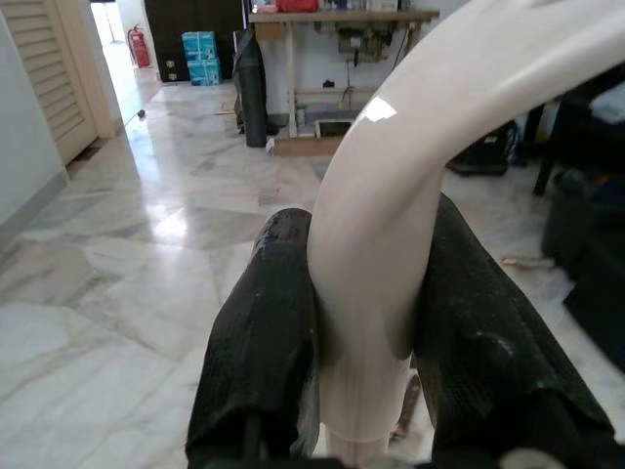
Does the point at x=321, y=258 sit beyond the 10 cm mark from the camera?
No
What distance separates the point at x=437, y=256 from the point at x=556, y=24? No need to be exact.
5 cm
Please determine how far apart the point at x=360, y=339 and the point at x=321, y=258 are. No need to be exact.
2 cm
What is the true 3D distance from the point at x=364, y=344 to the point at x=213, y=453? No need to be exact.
4 cm
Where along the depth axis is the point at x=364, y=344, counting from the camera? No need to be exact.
7 cm
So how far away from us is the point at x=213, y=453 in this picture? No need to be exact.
8 cm
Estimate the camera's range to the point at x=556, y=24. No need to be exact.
7 cm
